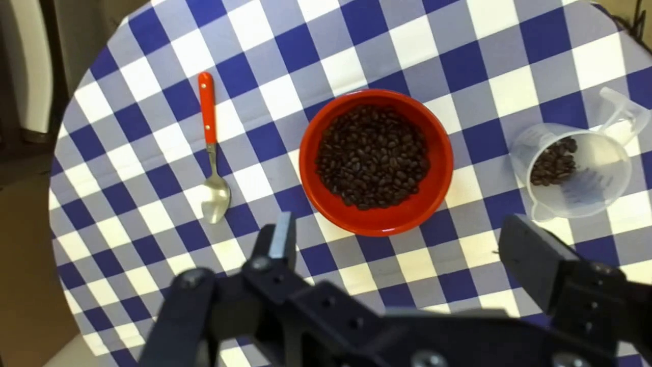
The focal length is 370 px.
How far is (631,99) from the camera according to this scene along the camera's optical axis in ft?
1.25

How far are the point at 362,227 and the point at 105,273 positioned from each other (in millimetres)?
434

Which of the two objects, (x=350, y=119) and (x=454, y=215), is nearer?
(x=350, y=119)

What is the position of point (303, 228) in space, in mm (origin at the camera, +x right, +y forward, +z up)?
(-29, 501, -60)

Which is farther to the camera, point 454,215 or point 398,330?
point 454,215

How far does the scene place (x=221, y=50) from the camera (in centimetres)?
44.0

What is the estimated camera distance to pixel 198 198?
513mm

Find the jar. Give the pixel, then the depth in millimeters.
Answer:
[606, 175], 357 millimeters

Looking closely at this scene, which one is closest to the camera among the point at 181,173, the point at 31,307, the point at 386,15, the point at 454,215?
the point at 386,15

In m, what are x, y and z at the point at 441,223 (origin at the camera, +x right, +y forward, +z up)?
(0.144, 0.463, -0.049)

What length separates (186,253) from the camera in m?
0.55

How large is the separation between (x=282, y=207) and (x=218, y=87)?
171mm

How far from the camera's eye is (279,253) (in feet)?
0.41

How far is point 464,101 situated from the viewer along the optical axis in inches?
16.26

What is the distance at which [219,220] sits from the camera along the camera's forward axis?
20.44 inches

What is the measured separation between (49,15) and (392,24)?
2.865 ft

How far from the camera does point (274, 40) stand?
42.6 cm

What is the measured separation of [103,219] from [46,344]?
837 millimetres
